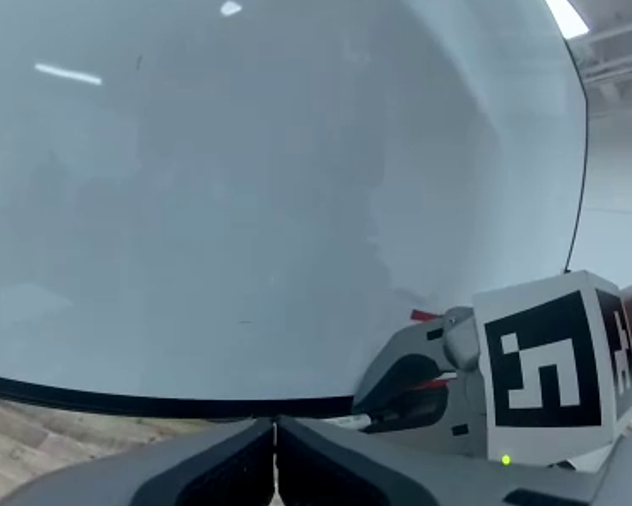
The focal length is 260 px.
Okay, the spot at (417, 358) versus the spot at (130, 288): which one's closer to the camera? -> The spot at (130, 288)
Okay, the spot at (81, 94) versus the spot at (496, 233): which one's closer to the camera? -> The spot at (81, 94)
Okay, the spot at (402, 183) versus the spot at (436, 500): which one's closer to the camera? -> The spot at (436, 500)
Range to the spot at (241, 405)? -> 17.6 centimetres
